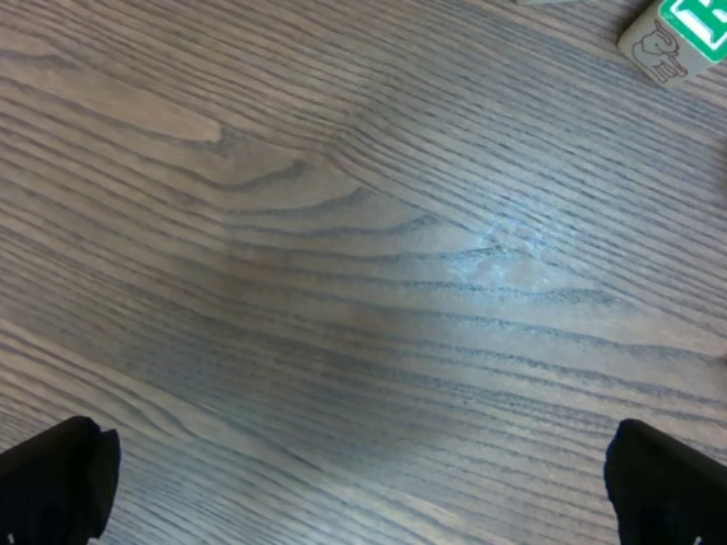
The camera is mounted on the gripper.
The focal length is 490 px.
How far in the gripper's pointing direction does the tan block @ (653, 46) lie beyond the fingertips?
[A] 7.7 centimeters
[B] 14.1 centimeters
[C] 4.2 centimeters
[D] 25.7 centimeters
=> B
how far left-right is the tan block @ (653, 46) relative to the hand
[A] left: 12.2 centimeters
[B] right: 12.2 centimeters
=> B
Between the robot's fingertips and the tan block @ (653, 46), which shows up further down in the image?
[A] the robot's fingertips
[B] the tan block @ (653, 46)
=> A
